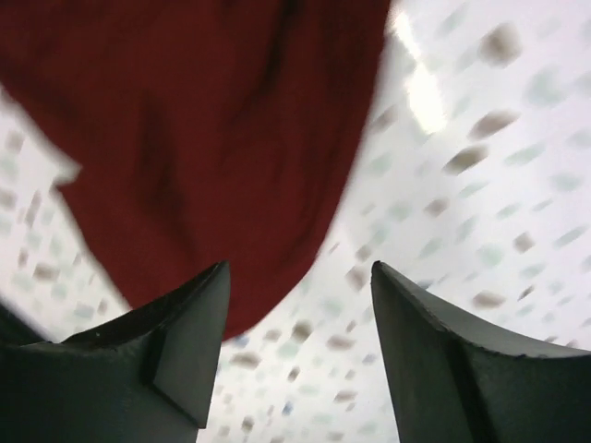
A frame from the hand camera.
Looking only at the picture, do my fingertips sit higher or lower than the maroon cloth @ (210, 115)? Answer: lower
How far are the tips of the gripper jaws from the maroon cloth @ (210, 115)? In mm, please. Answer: 115 mm
